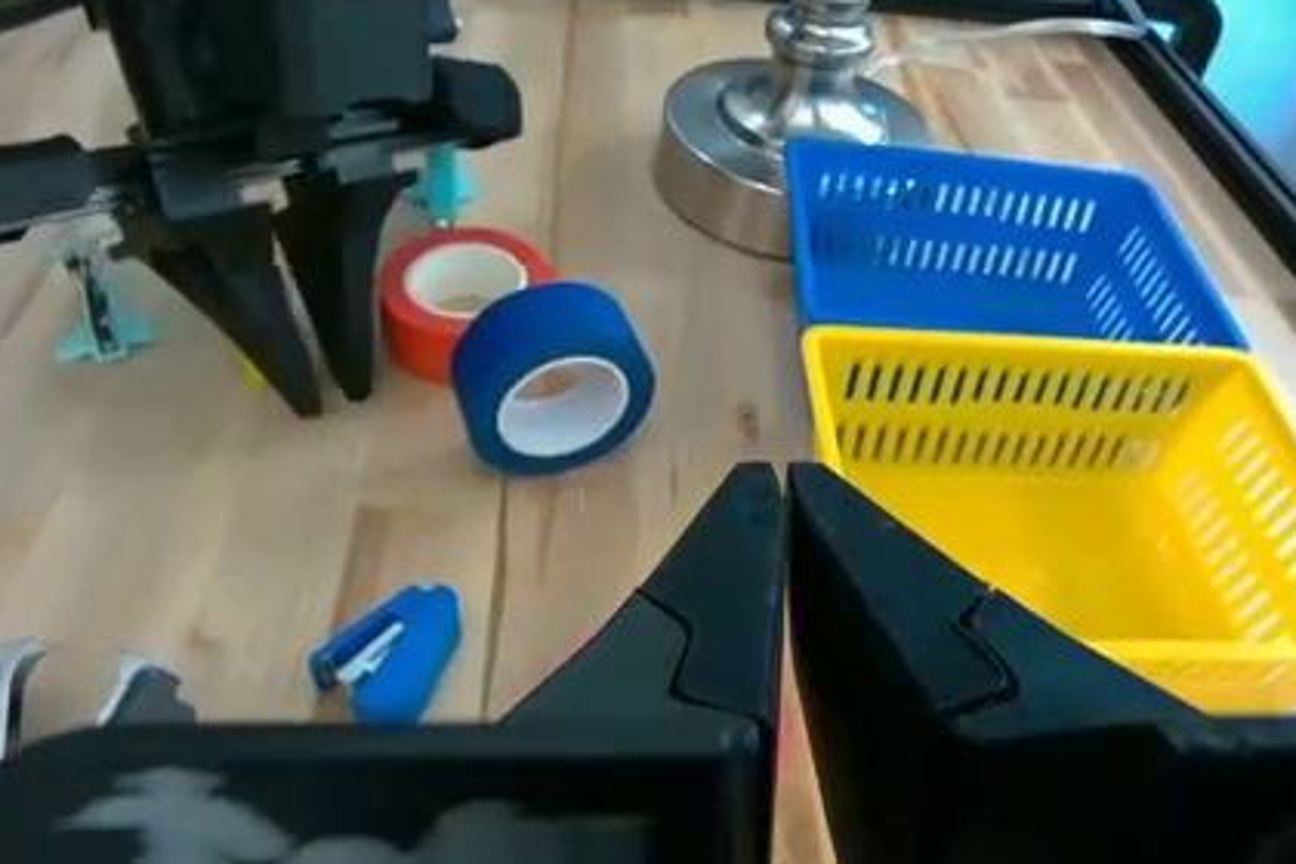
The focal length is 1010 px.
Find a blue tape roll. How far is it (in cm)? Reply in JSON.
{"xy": [550, 334], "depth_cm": 29.6}
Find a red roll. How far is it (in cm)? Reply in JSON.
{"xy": [455, 270], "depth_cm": 37.4}
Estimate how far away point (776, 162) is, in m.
0.431
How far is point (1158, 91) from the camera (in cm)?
60.6
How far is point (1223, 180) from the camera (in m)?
0.539
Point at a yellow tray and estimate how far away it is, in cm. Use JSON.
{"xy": [1093, 464], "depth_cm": 35.2}
